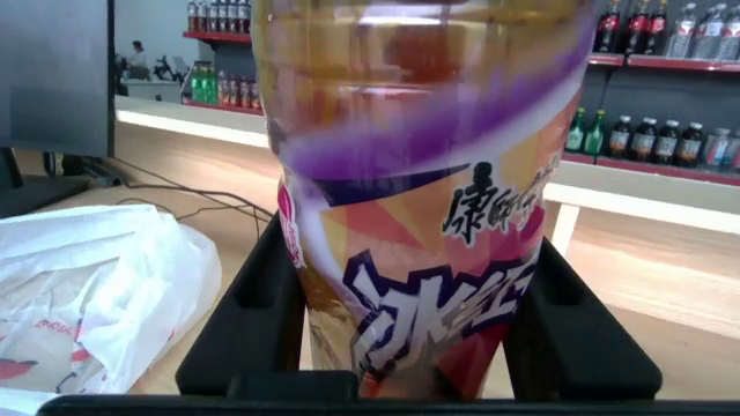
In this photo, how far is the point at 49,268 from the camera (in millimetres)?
398

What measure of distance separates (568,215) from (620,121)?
4.715 ft

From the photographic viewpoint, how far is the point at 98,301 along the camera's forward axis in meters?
0.342

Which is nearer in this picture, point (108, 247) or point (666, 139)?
point (108, 247)

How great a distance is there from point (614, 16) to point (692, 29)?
0.252 meters

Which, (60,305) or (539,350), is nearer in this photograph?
(539,350)

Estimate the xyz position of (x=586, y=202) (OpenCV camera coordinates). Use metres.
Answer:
(0.184, -0.005, 0.306)

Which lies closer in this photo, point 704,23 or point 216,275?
point 216,275

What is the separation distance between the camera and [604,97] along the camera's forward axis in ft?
4.918

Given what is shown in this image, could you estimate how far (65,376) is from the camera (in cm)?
28.1

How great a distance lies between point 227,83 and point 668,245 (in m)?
2.115

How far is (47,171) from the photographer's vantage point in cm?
68.6

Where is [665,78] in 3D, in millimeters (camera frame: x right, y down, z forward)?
(1143, -503, 1389)

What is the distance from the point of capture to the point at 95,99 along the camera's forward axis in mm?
529

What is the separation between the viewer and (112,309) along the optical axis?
32.9 centimetres

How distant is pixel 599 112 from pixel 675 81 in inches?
10.81

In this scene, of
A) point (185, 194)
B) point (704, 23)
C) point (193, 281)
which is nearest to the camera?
point (193, 281)

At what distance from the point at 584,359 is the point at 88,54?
0.669 m

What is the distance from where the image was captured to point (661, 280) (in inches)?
17.70

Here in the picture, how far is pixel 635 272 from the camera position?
44.9 cm

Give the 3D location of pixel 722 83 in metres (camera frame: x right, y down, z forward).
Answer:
(1.299, -0.459, 1.325)

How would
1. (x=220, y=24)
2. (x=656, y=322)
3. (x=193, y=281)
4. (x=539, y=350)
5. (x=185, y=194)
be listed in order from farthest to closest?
(x=220, y=24), (x=185, y=194), (x=656, y=322), (x=193, y=281), (x=539, y=350)

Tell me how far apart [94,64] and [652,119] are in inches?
69.32
